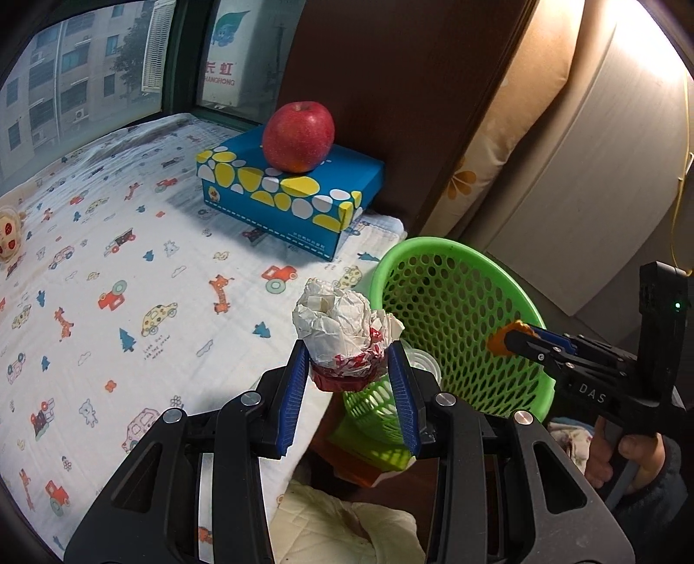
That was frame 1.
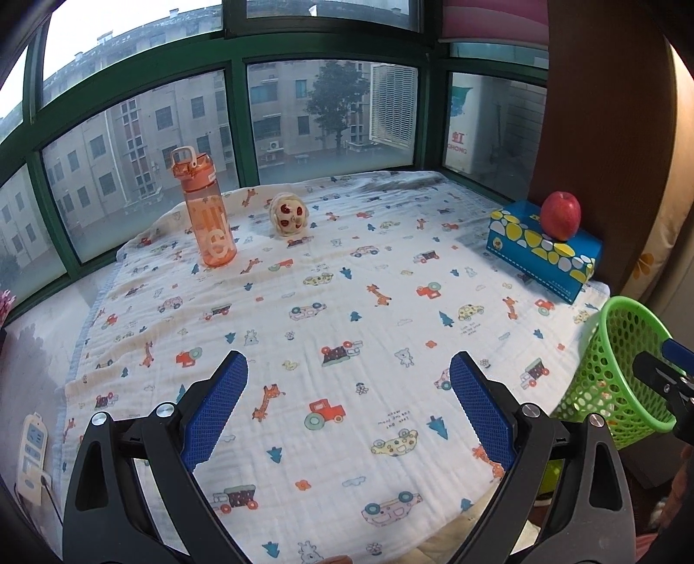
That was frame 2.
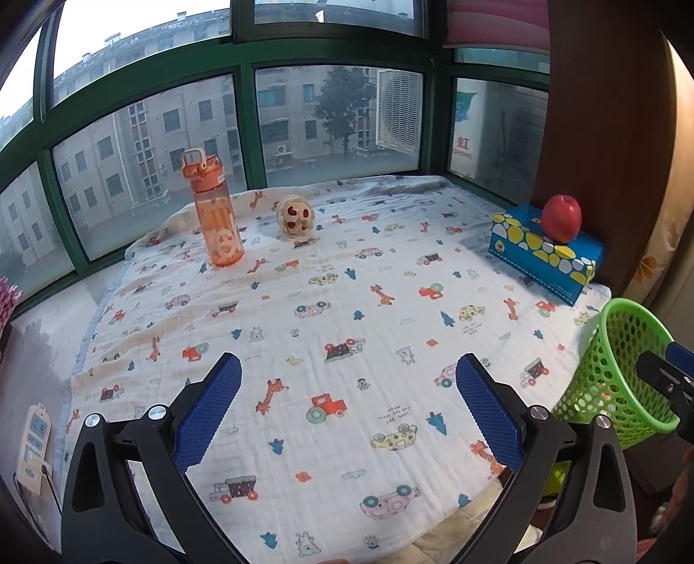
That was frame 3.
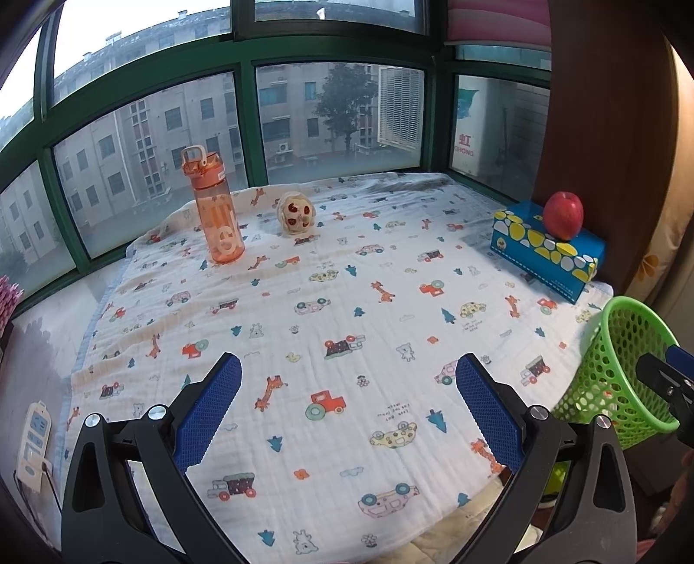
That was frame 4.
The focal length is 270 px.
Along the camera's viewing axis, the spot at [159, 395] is 10.5 inches out.
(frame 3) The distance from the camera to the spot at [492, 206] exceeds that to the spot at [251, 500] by 20.4 inches.
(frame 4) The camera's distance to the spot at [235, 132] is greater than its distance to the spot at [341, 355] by 9.8 inches.
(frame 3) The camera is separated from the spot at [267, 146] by 25.3 inches.
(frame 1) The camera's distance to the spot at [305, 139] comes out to 9.9 inches.
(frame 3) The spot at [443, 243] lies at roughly 21.2 inches from the camera.
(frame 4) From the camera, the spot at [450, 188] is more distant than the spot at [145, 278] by 12.8 inches.
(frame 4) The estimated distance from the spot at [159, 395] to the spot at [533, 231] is 25.4 inches.
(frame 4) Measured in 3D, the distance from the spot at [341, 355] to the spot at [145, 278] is 18.4 inches.
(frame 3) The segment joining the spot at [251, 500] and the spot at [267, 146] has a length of 29.6 inches.
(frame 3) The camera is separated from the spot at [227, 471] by 8.1 inches.
